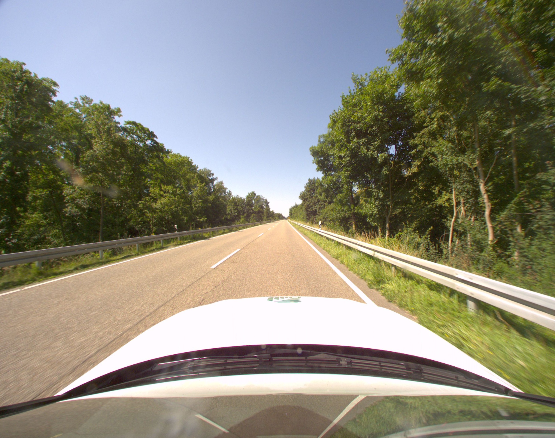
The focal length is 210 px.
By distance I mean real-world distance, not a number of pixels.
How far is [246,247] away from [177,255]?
11.5 feet

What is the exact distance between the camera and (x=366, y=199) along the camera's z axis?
14.5 meters

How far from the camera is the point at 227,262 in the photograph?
292 inches

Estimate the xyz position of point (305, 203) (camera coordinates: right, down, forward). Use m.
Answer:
(5.20, -3.02, 44.94)

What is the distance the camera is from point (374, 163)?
37.4ft

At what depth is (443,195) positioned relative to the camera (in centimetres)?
1264

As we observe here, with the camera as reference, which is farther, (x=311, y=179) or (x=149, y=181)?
(x=311, y=179)

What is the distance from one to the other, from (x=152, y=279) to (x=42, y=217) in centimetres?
1614

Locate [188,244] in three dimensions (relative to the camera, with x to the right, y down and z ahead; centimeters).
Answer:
(-618, 172, 1375)

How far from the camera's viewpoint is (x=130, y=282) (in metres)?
5.25

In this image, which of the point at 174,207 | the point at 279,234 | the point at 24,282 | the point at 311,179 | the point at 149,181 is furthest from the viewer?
the point at 311,179

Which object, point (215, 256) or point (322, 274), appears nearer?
point (322, 274)

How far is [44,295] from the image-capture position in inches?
174

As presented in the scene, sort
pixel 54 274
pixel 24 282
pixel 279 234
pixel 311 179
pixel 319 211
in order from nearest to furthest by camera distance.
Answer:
pixel 24 282, pixel 54 274, pixel 279 234, pixel 319 211, pixel 311 179

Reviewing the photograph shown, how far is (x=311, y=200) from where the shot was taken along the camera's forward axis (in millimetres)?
44032

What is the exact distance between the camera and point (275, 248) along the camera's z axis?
10.9 meters

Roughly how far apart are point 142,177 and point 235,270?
32888 mm

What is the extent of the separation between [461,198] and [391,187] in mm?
4017

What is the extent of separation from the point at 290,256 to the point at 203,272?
137 inches

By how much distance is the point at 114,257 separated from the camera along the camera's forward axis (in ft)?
28.8

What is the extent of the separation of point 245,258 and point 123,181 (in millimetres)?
12372

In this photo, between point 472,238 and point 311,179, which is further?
point 311,179

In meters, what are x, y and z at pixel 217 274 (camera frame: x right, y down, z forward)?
(-1.85, 1.60, 5.94)
